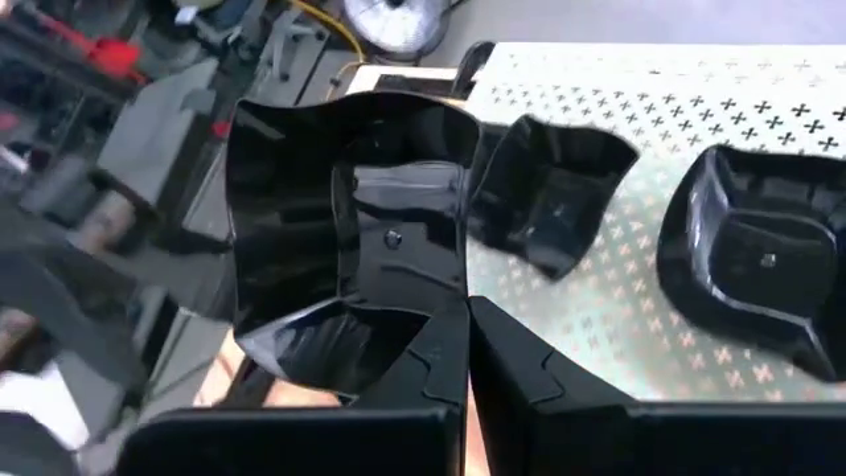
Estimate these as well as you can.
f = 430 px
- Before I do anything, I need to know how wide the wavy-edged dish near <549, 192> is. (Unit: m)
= 0.076
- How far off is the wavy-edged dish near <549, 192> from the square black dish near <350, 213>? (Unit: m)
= 0.173
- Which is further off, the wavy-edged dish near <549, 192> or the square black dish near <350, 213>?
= wavy-edged dish
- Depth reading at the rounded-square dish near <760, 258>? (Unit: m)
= 0.196
